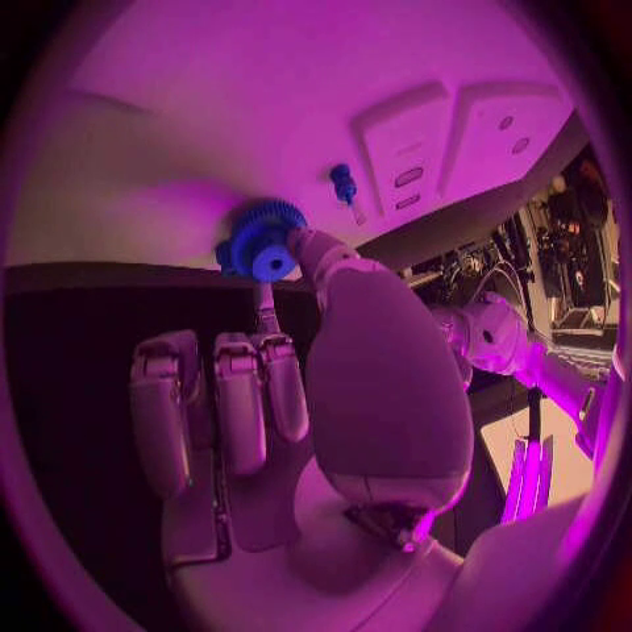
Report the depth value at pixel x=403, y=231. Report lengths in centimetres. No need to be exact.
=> 23 cm
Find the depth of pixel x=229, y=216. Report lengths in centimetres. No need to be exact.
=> 11 cm
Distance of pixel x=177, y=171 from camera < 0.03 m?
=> nope
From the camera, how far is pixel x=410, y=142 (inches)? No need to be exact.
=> 3 in
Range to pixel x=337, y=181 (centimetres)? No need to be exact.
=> 10 cm
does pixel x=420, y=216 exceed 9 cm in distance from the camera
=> yep
